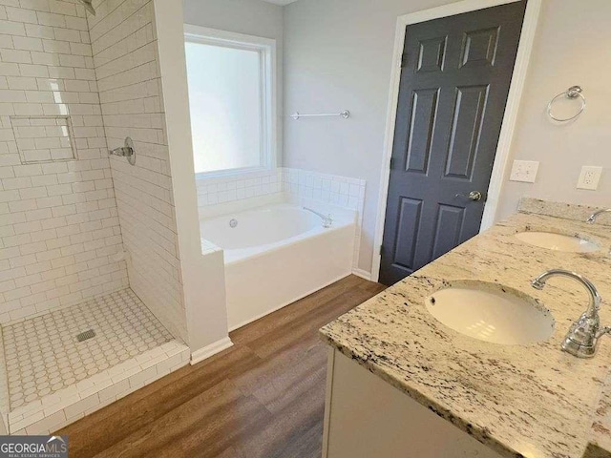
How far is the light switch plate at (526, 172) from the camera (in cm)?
193.8
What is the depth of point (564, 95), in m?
1.708
